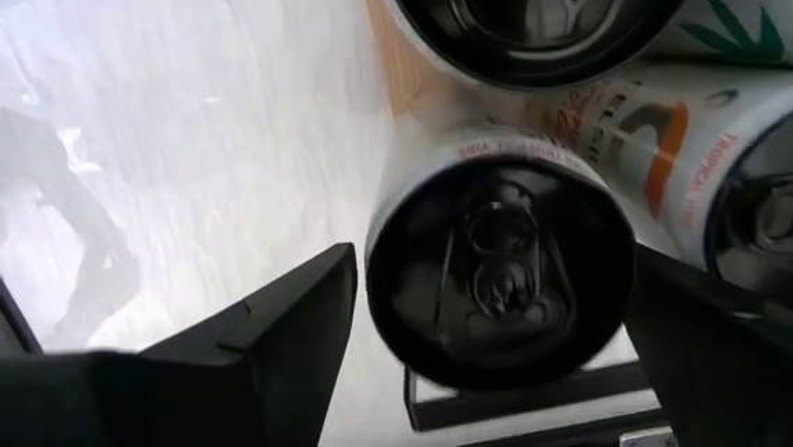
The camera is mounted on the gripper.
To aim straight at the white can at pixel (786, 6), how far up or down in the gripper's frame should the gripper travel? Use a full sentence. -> For the arm to point straight at the white can at pixel (786, 6), its up/down shift in the gripper's own frame is 6.0 cm up.
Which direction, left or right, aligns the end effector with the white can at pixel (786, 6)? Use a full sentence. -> Aligning the TCP with the white can at pixel (786, 6) requires a shift to the right.
